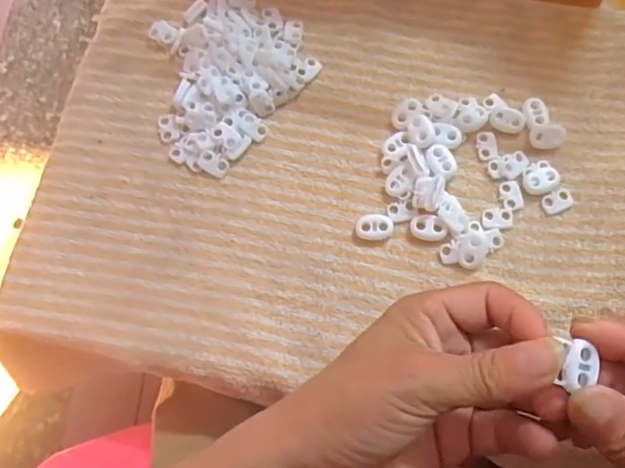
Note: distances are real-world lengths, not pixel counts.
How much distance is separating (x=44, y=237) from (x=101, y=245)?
3.7 centimetres

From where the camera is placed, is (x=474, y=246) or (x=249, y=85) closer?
(x=474, y=246)

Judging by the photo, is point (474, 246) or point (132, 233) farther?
point (132, 233)

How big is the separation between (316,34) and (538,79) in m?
0.151

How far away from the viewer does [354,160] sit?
1.115 ft

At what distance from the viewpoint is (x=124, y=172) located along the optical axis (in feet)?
1.166

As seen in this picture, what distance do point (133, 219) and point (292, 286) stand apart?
0.354ft

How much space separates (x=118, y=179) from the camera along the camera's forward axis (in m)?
0.354

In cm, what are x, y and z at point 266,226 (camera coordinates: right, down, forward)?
(-2.7, -0.5, 33.6)

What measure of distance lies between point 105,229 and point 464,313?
223 millimetres

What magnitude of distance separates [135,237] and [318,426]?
177 mm

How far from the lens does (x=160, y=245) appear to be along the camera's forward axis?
1.112 ft

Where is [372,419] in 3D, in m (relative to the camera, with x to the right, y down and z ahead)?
(0.024, 0.073, 0.216)

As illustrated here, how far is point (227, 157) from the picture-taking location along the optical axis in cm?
34.5

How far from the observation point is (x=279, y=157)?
34.6 cm

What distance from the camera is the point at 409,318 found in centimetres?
25.4

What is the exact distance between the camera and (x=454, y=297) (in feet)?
0.834

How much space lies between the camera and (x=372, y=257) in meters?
0.322

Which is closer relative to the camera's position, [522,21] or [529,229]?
[529,229]

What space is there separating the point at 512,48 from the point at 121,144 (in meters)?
0.263

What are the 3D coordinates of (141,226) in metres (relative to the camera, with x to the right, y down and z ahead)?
(-0.103, -0.005, 0.345)
